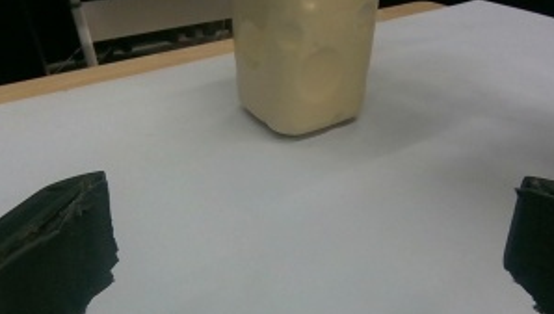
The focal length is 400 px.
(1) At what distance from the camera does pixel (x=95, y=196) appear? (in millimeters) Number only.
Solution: 78
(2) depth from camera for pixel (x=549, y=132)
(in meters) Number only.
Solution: 0.314
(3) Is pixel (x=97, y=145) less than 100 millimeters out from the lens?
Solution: nope
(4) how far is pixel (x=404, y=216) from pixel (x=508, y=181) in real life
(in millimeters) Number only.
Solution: 83
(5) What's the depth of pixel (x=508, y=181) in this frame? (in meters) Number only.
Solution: 0.263
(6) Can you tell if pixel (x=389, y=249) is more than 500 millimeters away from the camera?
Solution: nope
